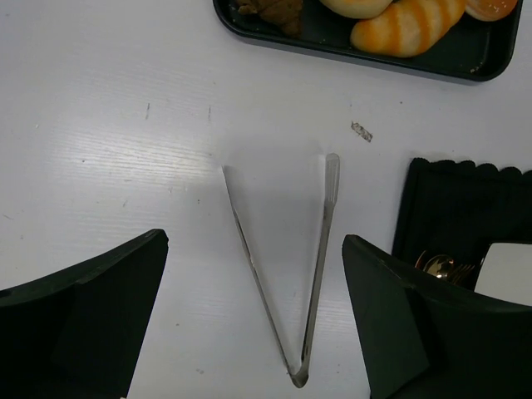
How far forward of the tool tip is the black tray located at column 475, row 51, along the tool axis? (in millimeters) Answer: 307 millimeters more.
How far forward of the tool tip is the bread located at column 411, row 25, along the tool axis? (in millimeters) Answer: 277 millimeters more.
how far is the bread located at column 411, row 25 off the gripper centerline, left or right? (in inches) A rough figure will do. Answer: 6 inches to the right or so.
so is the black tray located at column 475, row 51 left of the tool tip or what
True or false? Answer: false
